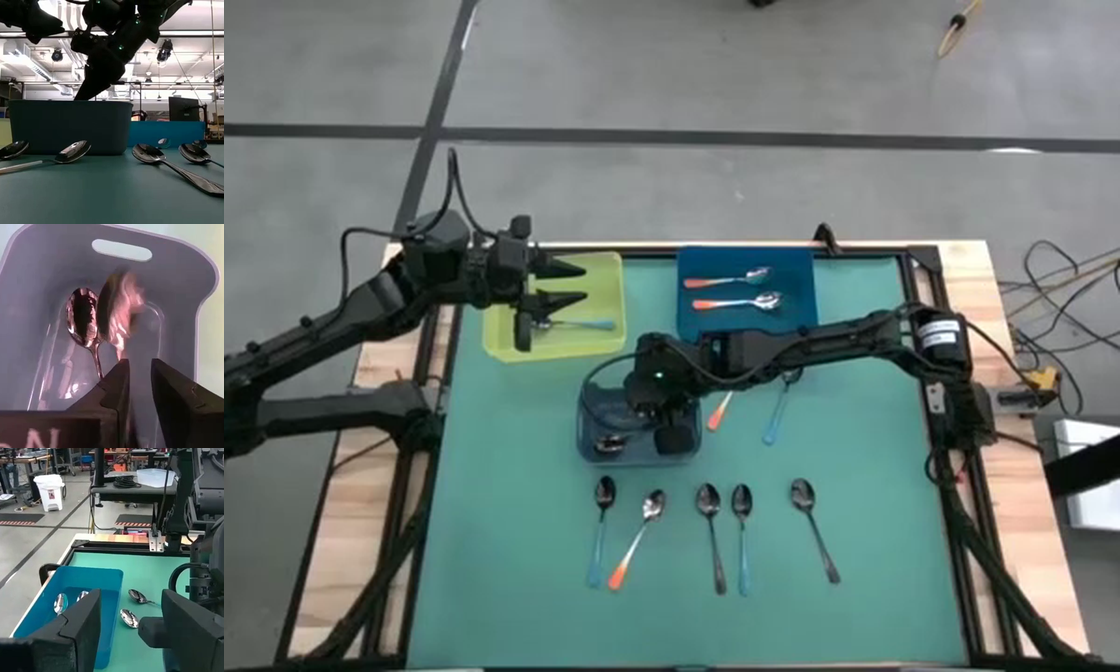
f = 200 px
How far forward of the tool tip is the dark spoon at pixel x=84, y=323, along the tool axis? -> Only counting the approach direction, the dark spoon at pixel x=84, y=323 is forward of the fingertip plane by 76 mm.
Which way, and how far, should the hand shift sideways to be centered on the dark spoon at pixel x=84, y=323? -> The arm's lateral step to align the jaws with the dark spoon at pixel x=84, y=323 is 47 mm left.
